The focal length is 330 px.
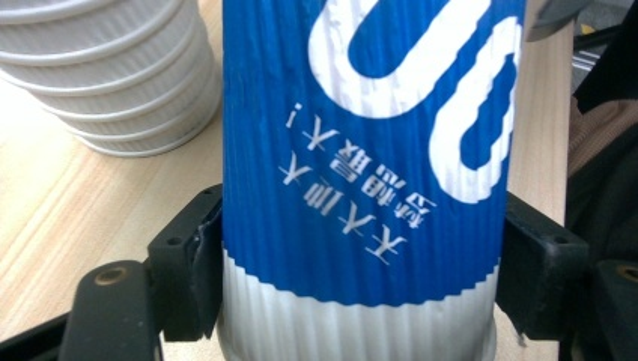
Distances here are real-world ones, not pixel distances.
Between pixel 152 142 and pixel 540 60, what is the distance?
0.23 m

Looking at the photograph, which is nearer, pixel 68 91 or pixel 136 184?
pixel 68 91

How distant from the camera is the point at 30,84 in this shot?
111mm

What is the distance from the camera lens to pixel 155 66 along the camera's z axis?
12.0 centimetres

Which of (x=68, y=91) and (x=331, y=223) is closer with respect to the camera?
(x=331, y=223)

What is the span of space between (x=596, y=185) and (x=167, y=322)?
256mm

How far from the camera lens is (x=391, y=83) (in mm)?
46

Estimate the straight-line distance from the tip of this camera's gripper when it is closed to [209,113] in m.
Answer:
0.09

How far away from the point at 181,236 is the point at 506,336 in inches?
5.26

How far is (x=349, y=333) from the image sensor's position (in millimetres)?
52

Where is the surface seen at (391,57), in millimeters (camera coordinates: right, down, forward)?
(10, -17, 45)

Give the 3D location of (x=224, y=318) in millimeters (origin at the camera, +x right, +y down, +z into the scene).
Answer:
(-19, 28, 66)

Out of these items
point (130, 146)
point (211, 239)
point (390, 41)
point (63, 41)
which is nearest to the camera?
point (390, 41)

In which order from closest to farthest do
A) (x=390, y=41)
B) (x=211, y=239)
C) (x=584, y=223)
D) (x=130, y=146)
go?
1. (x=390, y=41)
2. (x=211, y=239)
3. (x=130, y=146)
4. (x=584, y=223)

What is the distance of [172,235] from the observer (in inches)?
2.53

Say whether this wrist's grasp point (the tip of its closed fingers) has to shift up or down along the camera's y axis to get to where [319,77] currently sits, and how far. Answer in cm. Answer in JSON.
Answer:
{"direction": "up", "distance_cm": 2.2}

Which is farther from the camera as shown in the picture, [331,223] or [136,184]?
[136,184]

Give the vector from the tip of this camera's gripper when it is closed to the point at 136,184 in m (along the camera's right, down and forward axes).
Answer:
(-0.095, -0.006, 0.037)

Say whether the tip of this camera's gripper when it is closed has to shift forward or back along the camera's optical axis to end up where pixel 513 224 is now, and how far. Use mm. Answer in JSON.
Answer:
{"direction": "back", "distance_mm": 45}

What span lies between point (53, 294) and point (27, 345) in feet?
0.32

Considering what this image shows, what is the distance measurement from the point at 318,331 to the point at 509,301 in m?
0.05

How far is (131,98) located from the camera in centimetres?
12.4

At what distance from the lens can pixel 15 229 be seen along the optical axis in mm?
139

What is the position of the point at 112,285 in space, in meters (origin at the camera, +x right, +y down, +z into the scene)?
(-0.036, 0.018, 0.057)

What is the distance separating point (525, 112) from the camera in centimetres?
18.6

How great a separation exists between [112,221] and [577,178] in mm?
281

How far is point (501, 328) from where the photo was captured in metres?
0.13
